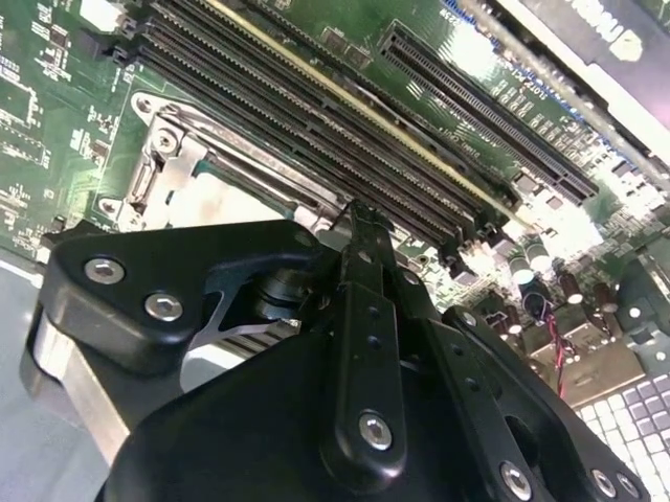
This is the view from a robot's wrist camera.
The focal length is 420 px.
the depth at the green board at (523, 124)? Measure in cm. Somewhere near 13.7 cm.
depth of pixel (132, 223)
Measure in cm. Pixel (132, 223) sits about 17.9 cm away.
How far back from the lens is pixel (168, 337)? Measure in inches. It's roughly 2.6 in from the lens.
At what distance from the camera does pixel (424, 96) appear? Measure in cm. About 13.7 cm.
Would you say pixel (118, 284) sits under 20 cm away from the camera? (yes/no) yes
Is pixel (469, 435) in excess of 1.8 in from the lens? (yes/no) yes
